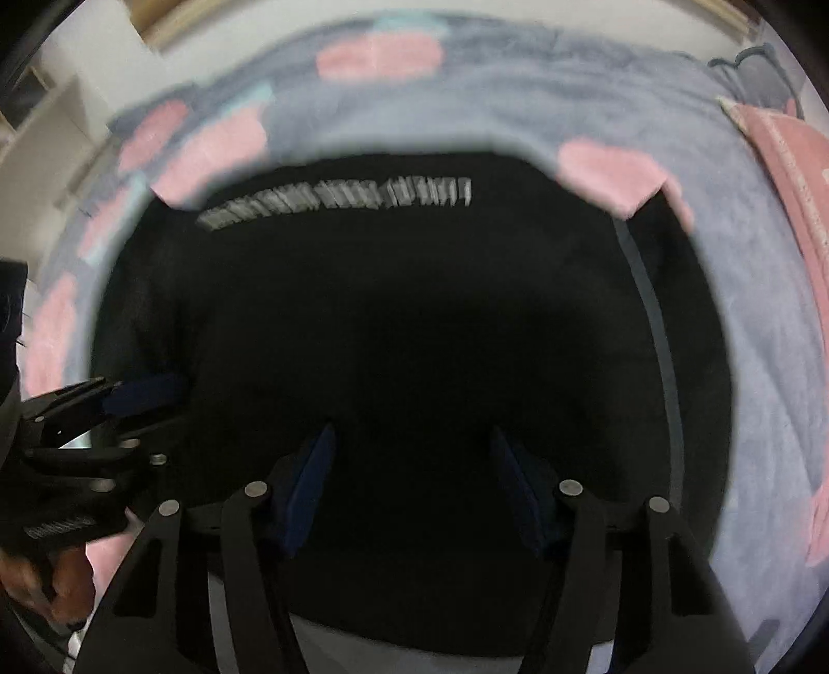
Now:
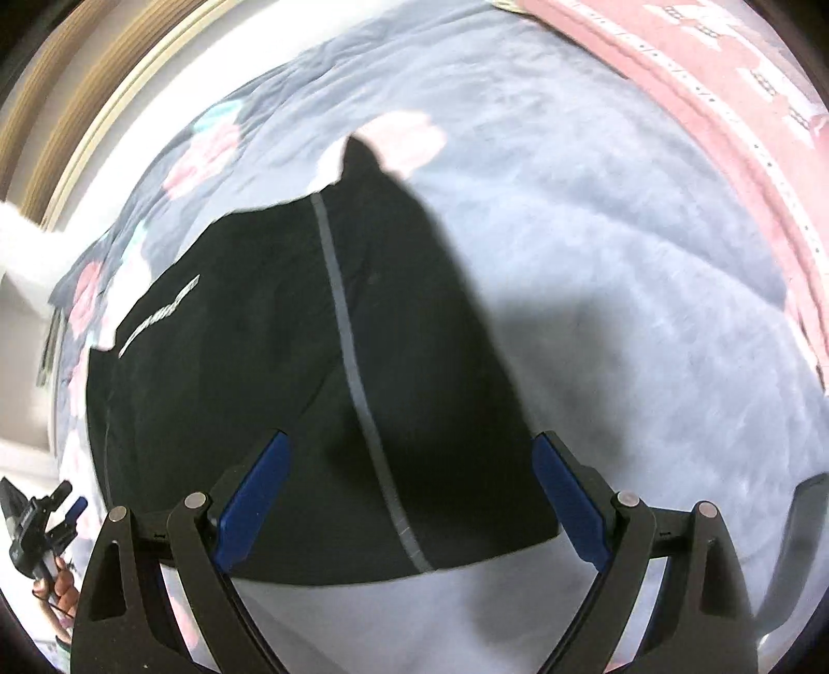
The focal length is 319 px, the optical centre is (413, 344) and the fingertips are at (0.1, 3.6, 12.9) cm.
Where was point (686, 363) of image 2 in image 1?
[768, 512]
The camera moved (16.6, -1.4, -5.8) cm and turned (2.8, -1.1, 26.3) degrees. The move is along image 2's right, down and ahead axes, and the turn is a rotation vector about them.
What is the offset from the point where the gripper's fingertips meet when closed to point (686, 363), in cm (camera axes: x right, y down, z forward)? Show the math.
Match in image 1: (768, 512)
Lens distortion: too large to triangulate
Depth ≈ 15.3 cm
Right of the camera ≈ 18.1 cm
Down from the camera ≈ 1.2 cm
From the fingertips = (right, down, depth) - fingertips = (18.1, 1.2, 15.3) - (0.1, 3.6, 12.9) = (18.0, -2.4, 2.4) cm
Would the fingertips close on that exact spot? no
